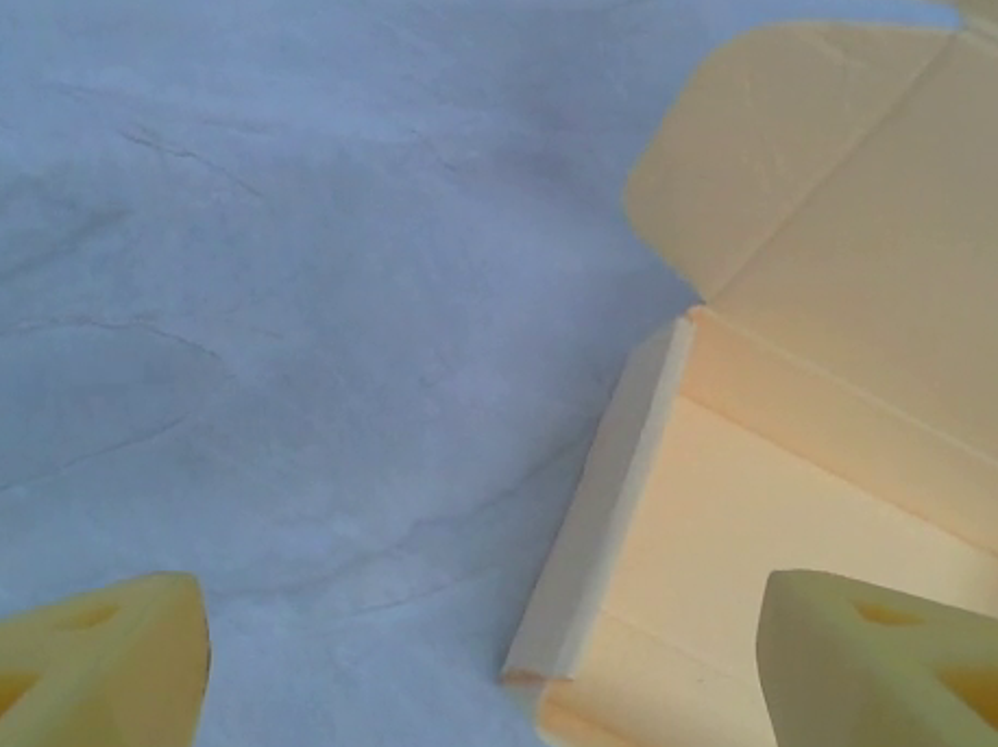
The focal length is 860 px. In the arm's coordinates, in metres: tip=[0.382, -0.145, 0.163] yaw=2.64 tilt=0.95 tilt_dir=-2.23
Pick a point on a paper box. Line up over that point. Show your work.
Paper box: at (920, 390)
Where the gripper would land: (361, 687)
Offset right in the image ≈ 0.137 m
Offset up in the image ≈ 0.067 m
Image right, in the arm's axes = (cos(yaw), sin(yaw)) = (cos(2.64), sin(2.64)) = (-0.877, 0.481)
Image up, in the arm's axes = (-sin(yaw), cos(yaw)) = (-0.481, -0.877)
Move = offset right × image right + offset up × image up = 0.137 × (-0.877, 0.481) + 0.067 × (-0.481, -0.877) = (-0.152, 0.007) m
Goal = tip + move = (0.382, -0.145) + (-0.152, 0.007) = (0.230, -0.138) m
Distance to move = √((-0.152)² + 0.007²) = 0.152 m
Lined up already (within 0.02 m)? 0.152 ≥ 0.02, so no
